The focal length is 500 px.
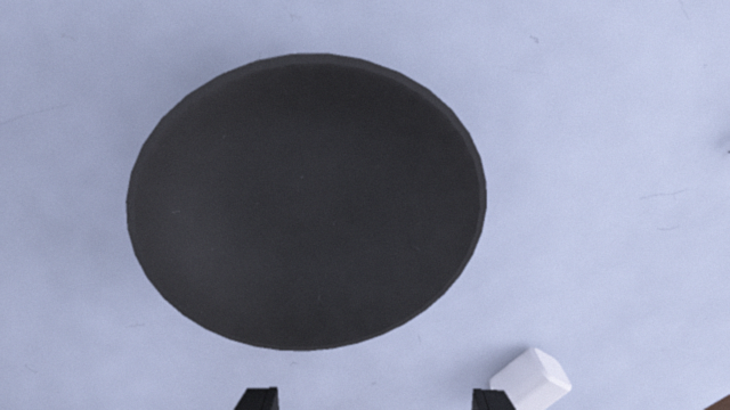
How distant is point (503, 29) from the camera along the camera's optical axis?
0.210m

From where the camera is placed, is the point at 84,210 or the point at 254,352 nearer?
the point at 84,210

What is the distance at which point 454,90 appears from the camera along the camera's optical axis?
222mm

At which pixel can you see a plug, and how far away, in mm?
(532, 380), 311 mm

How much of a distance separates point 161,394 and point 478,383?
206 mm

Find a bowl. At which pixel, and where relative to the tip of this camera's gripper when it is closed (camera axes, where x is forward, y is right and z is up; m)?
(306,202), offset (0.106, -0.031, 0.055)

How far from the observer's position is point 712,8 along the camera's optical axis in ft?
0.716

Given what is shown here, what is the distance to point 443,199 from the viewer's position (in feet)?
0.749

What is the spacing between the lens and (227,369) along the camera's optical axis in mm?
299

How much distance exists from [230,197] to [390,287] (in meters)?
0.089

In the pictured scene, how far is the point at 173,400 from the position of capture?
30.7cm

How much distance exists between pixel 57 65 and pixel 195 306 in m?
0.112

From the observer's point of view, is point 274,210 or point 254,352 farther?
point 254,352

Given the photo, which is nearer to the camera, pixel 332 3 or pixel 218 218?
pixel 332 3

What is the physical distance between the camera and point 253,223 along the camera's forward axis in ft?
0.787

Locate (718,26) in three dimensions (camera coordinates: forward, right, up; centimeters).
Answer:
(22.3, 15.8, 8.0)

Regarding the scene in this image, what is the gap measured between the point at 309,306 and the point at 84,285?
0.114 m

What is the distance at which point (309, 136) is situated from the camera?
0.719ft

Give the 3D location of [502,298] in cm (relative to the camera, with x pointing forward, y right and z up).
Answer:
(30.0, 8.3, -5.7)
